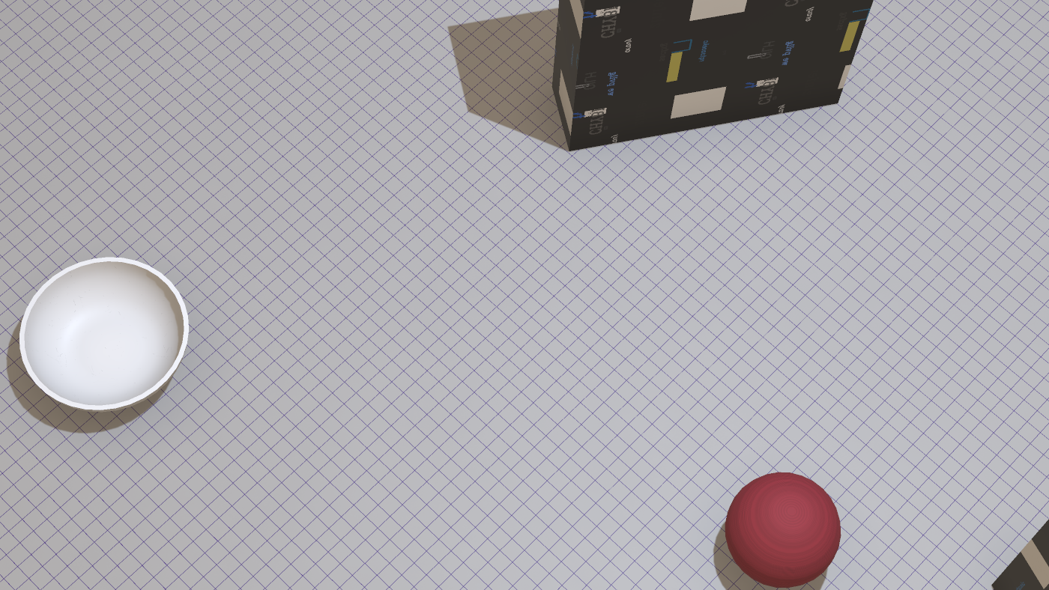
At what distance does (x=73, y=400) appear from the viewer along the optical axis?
1.161 metres

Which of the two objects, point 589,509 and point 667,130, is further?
point 667,130

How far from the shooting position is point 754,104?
1264 millimetres

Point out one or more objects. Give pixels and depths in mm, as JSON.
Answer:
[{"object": "ball", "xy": [782, 530], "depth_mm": 1089}]

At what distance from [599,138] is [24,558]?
454 mm

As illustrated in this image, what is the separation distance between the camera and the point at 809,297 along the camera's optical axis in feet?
4.022

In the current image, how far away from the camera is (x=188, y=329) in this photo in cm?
116.9

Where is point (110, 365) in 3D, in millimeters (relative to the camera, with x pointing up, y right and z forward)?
(-44, -259, 1187)

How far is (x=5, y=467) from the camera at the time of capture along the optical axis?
3.806ft

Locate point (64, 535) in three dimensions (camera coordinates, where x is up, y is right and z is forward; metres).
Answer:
(-0.145, -0.277, 1.143)

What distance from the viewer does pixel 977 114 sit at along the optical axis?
50.75 inches

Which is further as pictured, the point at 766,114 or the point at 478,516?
the point at 766,114

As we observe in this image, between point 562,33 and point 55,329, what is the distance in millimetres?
369

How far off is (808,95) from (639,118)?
0.118 meters

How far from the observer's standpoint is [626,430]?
1.183m

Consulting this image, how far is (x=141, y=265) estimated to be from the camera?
3.894 feet

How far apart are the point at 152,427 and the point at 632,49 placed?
1.239 ft

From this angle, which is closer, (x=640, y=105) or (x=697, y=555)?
(x=697, y=555)
